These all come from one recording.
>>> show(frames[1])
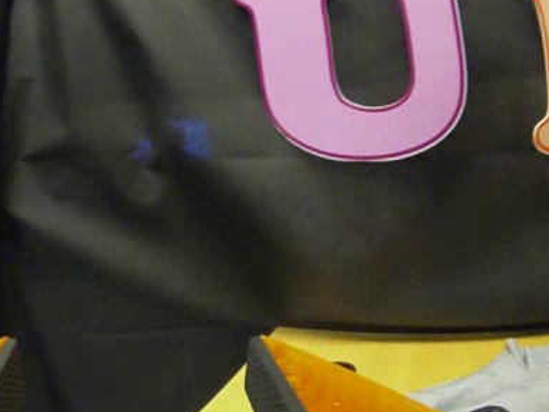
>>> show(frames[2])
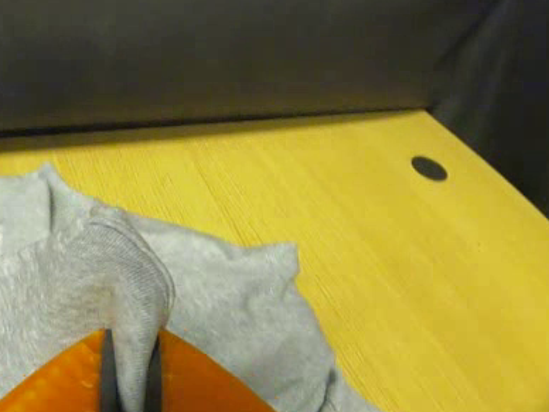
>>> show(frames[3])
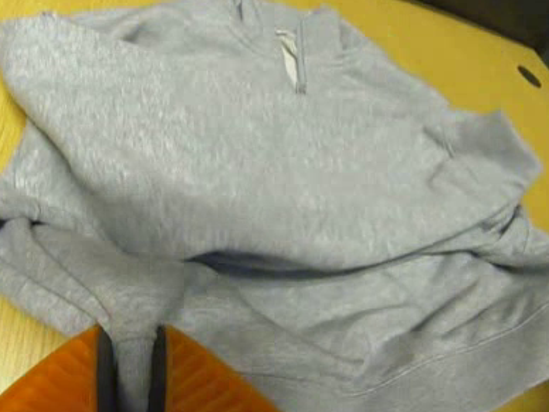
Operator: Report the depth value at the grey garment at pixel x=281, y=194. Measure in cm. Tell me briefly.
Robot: Roughly 27.2 cm.
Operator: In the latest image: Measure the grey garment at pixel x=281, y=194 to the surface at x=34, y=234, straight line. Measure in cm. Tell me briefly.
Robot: ~14.3 cm
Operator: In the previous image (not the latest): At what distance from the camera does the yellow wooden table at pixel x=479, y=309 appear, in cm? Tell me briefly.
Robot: It's 39.8 cm away.
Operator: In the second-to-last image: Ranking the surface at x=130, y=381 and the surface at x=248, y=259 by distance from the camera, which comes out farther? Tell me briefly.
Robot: The surface at x=248, y=259 is further.
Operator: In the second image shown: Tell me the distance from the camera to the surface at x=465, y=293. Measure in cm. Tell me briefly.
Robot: Roughly 41.0 cm.
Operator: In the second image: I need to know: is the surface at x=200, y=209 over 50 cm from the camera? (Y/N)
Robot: N
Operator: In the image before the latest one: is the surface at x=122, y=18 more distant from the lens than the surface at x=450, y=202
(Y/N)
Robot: N
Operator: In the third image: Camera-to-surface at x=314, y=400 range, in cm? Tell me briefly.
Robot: The surface at x=314, y=400 sits about 21.0 cm away.
